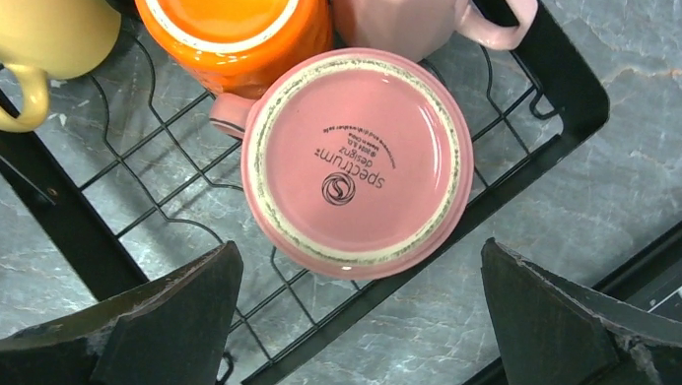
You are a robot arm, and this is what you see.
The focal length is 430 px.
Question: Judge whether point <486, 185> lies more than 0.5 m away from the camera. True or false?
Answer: false

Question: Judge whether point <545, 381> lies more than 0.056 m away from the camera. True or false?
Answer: true

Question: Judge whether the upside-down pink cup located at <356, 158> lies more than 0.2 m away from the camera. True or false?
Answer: false

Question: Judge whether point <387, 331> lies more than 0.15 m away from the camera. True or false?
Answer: true

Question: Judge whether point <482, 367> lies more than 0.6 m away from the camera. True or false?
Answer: false

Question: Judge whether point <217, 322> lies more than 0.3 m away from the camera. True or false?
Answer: false

